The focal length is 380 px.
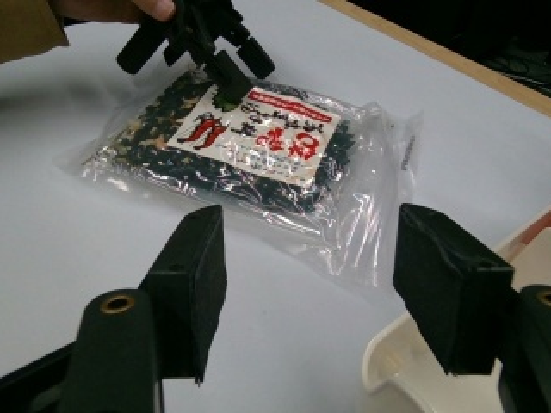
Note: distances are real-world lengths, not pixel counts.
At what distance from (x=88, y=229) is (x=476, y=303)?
26.7cm

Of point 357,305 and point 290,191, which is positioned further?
point 290,191

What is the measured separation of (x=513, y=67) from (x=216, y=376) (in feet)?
6.825

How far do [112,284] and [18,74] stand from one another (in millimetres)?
315

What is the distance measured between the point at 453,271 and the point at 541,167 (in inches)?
12.71

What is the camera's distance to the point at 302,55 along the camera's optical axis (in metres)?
0.449

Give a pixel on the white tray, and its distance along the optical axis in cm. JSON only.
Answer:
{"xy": [395, 362], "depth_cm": 19.8}

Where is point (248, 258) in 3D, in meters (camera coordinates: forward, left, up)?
(0.257, 0.018, -0.036)

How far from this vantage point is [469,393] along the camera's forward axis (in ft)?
0.648

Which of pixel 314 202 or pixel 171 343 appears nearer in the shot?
pixel 171 343

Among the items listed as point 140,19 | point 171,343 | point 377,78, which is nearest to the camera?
point 171,343

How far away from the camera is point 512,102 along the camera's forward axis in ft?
1.279

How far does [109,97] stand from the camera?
0.383 meters

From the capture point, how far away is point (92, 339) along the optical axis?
2.25 inches

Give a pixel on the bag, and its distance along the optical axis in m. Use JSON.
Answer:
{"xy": [259, 147], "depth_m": 0.301}

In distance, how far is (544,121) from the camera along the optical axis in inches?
14.51

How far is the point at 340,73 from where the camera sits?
42.4 centimetres

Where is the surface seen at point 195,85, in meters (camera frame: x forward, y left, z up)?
(0.348, 0.074, 0.113)

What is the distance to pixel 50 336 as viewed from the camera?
220 mm
